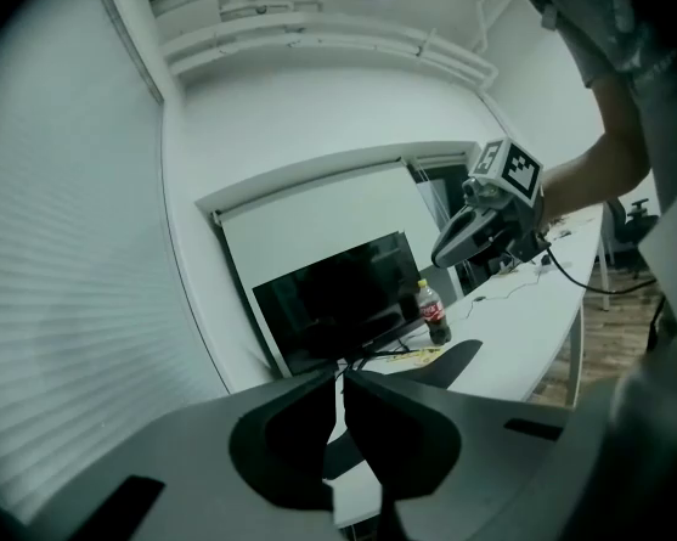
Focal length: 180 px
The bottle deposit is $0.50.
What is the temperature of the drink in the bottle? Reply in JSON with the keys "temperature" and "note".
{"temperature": null, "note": "The photo can't show how warm or cold the drink is."}

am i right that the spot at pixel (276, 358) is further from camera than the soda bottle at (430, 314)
Yes

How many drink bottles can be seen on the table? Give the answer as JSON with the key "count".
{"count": 1}

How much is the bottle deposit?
The bottle deposit is $0.50.

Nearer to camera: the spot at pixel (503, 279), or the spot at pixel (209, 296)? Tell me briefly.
The spot at pixel (209, 296).

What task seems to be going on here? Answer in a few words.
Handling items with hand-held grippers

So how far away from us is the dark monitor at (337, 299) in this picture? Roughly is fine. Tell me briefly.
The depth is 66 cm.

